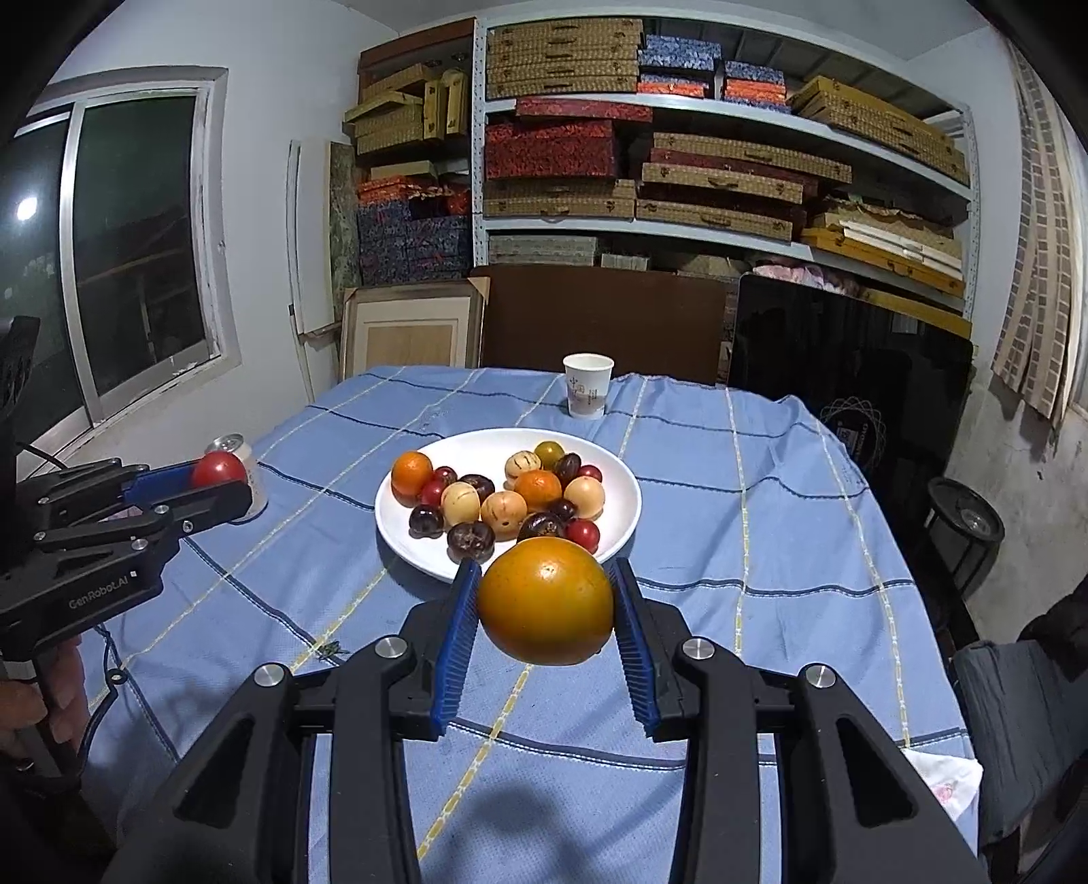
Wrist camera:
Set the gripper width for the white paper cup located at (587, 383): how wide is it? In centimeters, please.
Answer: 6.2 cm
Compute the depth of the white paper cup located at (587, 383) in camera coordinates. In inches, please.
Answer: 22.9 in
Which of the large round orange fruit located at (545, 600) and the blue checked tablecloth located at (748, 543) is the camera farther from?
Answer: The blue checked tablecloth
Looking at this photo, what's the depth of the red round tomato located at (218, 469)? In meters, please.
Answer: 0.149 m
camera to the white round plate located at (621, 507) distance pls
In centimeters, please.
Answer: 40.0 cm
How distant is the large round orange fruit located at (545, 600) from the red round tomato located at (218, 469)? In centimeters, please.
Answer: 16.1 cm
